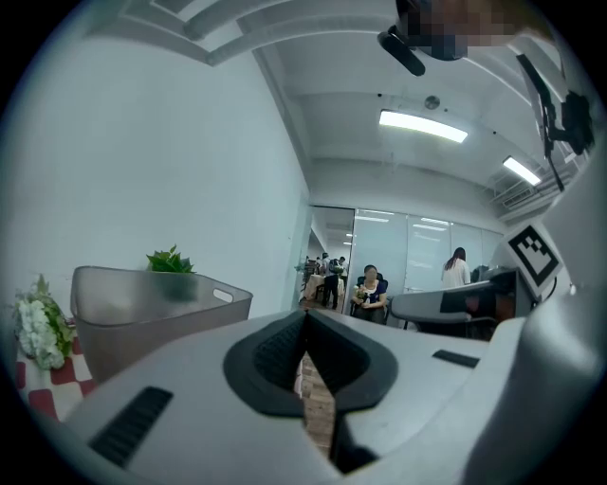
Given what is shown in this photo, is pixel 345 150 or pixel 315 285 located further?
pixel 315 285

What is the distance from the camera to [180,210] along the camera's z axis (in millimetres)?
517

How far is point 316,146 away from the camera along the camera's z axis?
257.9 centimetres

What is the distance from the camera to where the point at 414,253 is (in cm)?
226.9

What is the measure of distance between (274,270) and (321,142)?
2508 mm

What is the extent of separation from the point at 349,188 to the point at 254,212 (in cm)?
223.3

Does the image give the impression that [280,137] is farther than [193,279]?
Yes

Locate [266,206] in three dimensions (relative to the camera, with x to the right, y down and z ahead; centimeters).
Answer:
(-33.6, -32.5, 125.0)

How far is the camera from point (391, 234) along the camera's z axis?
7.996ft

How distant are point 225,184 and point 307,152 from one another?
7.694ft

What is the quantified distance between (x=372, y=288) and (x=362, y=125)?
8.538ft

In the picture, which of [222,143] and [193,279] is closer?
[193,279]

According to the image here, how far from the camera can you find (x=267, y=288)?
1.478m

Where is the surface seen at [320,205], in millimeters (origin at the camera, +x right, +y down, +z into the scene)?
(342, -737, 2791)

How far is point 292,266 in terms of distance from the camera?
2164mm

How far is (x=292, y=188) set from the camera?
1825mm

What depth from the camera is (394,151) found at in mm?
2184

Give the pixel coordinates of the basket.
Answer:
(153, 308)
